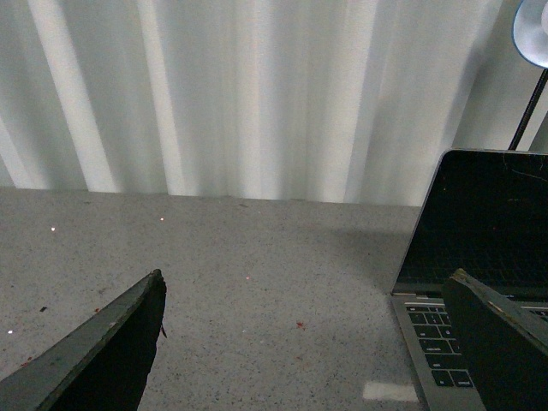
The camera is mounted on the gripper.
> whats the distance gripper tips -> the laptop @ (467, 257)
Around 36.8cm to the laptop @ (467, 257).
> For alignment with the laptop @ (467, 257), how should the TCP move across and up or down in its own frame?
Move 21.8cm to the right and 17.6cm down.
